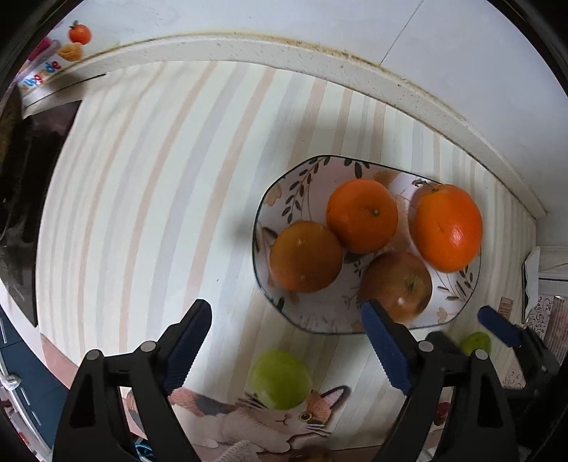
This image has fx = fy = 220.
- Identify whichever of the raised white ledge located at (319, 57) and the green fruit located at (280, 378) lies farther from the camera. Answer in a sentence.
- It would be the raised white ledge.
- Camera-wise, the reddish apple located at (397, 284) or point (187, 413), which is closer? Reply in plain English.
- The reddish apple located at (397, 284), by the look of it.
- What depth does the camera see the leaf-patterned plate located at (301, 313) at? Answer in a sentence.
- The depth is 7.1 inches.
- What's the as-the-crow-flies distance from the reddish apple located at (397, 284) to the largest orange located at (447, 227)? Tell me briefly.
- ~2.7 inches
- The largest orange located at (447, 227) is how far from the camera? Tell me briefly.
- Approximately 5.8 inches.
